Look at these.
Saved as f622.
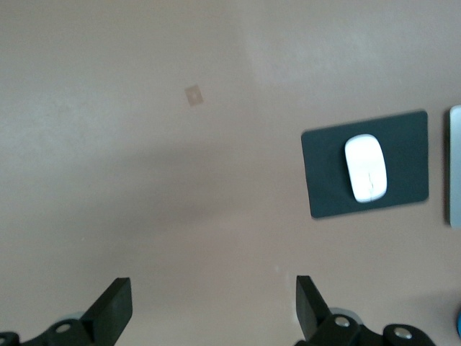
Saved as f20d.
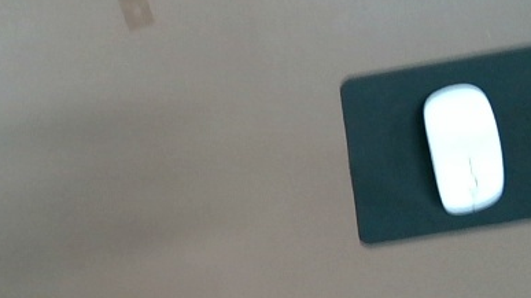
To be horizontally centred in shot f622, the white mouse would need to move left.
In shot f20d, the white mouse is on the right.
